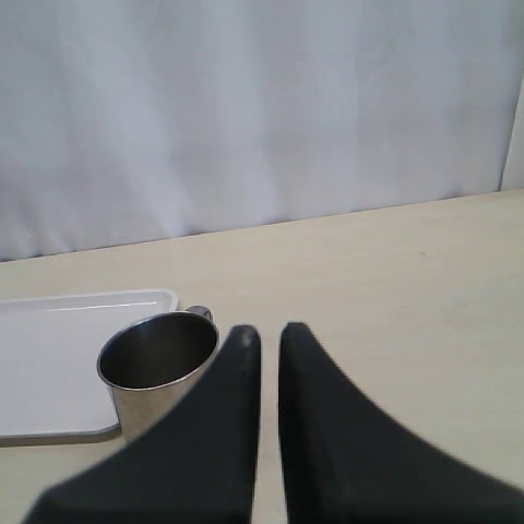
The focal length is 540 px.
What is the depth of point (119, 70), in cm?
62.8
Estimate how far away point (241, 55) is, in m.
0.626
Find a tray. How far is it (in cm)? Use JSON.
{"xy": [1, 373], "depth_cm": 50.2}
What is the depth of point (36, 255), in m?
0.744
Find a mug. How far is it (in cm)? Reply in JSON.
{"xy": [151, 362], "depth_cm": 40.8}
